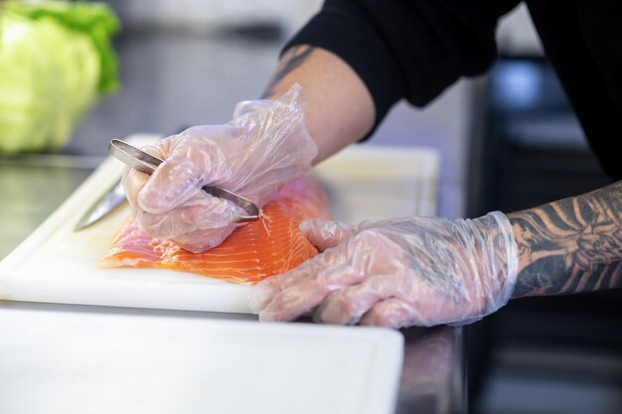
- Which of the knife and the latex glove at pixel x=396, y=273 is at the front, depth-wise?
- The latex glove
